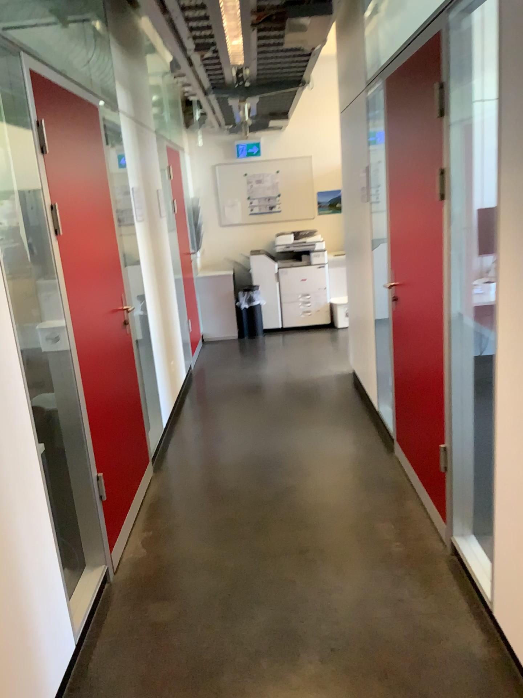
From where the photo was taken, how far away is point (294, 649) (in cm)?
208

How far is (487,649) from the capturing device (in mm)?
2000

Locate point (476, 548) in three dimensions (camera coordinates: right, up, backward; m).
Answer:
(0.79, -0.75, -2.11)

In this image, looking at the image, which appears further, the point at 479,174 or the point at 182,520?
the point at 182,520

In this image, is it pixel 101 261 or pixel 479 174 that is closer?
pixel 479 174

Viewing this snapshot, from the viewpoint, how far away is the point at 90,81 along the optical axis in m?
3.14

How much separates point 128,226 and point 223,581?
2.12 metres

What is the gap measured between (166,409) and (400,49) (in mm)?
2796

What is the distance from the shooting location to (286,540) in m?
2.75

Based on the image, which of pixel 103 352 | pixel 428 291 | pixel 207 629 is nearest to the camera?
pixel 207 629

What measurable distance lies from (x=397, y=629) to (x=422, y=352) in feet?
3.78

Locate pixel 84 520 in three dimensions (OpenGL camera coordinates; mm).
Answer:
(-759, -773, -2498)

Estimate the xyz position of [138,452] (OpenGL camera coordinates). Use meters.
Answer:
(-0.70, -0.64, -3.32)

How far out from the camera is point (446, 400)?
232 cm

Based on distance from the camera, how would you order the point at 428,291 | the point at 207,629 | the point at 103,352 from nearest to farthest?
the point at 207,629 < the point at 428,291 < the point at 103,352

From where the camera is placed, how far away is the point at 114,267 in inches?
124

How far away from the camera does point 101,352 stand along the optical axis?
9.24 ft

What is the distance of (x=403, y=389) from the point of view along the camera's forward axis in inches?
121

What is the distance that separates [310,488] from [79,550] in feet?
4.20

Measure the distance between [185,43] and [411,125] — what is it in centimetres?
118

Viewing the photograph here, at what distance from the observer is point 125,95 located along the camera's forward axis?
3.81 metres

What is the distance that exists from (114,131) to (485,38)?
2.38 m

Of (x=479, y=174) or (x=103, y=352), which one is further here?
(x=103, y=352)
